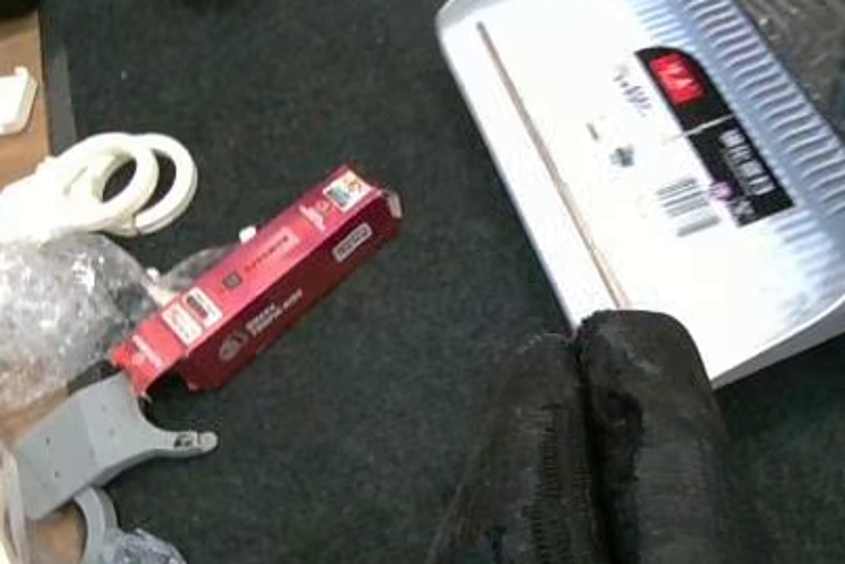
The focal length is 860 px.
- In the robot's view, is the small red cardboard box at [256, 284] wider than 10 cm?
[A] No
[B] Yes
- A
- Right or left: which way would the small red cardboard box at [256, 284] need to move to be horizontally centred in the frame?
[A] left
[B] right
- B
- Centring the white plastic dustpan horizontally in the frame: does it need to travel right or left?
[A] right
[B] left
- B
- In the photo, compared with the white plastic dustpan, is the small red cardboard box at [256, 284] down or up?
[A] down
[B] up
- A
